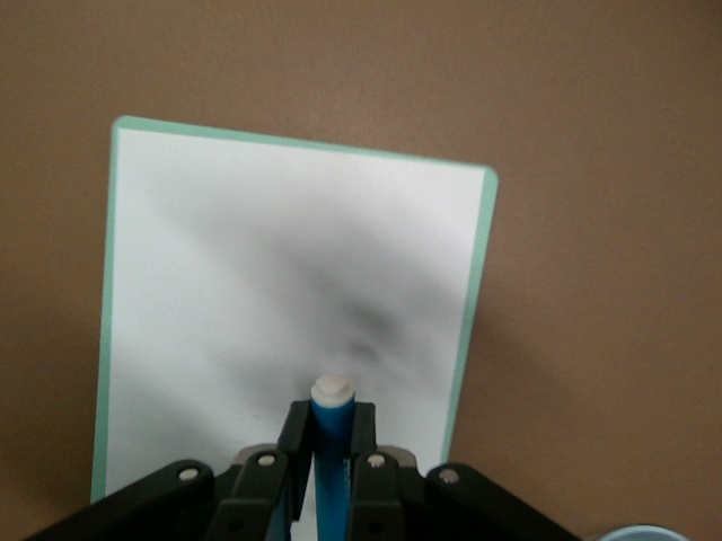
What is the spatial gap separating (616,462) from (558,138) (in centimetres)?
20.3

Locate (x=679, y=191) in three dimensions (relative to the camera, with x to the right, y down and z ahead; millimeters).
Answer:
(182, -47, 249)

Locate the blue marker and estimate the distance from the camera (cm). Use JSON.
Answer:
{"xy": [334, 451], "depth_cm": 15.1}

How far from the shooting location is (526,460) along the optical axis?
0.893 ft

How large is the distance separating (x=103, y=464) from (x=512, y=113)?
0.332m

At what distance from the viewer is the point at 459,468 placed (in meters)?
0.110

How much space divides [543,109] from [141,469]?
32.9 centimetres

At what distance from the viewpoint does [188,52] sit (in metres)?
0.244

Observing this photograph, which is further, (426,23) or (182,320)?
(182,320)

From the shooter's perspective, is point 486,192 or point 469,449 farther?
point 469,449

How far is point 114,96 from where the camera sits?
24.8 centimetres

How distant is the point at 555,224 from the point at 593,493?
173mm

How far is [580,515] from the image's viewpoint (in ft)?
0.907

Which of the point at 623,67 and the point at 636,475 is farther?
the point at 636,475

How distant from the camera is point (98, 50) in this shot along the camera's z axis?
245 mm

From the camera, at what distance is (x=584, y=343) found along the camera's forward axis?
0.262 meters

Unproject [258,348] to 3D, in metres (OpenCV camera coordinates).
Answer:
(-0.063, 0.046, 0.265)

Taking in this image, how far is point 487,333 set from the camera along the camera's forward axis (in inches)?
10.32
